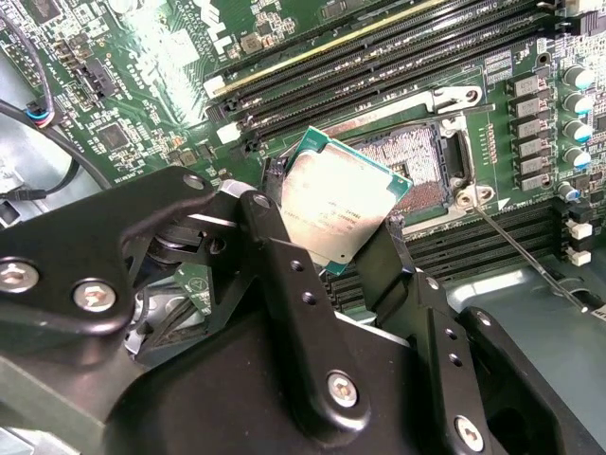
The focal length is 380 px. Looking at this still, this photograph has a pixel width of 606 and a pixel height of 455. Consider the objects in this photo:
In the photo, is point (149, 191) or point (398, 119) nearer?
point (149, 191)

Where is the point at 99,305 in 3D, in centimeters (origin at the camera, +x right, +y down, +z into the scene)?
(-3.4, 1.4, 6.2)

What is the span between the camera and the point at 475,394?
79 millimetres

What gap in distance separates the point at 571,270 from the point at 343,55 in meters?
0.184

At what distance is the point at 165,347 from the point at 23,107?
0.633ft

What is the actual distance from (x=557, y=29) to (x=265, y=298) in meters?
0.157

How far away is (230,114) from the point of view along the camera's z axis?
17.0 cm

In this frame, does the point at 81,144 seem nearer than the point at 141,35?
No

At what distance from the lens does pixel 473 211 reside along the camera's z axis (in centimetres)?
20.6

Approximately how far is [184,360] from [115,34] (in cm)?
15.3

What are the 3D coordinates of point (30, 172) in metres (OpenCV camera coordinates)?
(-0.152, -0.029, 0.209)

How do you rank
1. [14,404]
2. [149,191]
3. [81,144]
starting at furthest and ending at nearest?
[81,144]
[149,191]
[14,404]

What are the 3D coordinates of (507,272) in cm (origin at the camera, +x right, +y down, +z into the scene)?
(13.0, 3.0, 23.4)

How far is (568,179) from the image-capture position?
19.6 centimetres

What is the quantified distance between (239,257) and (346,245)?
5.4 centimetres

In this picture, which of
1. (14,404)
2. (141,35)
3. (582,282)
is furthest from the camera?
(582,282)

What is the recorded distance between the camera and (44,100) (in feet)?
0.536

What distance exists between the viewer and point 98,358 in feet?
0.203

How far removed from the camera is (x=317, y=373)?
0.065 metres

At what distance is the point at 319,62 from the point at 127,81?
0.088 m

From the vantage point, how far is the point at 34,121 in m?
0.162

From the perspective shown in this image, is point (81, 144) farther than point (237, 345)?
Yes

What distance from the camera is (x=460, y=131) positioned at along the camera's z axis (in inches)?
7.06
